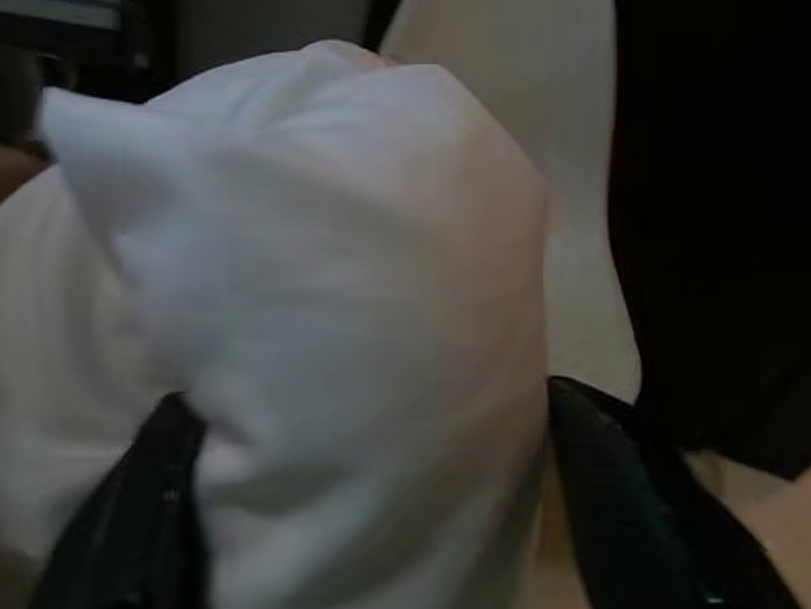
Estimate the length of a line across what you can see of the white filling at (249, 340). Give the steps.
Actual size ≈ 9.5 cm
Edge pixels: (22, 186), (527, 528)
Size in pixels = √((527 − 22)² + (528 − 186)²) = 610 px
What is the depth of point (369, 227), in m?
0.072
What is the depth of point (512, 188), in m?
0.095
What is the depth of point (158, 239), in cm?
7.6
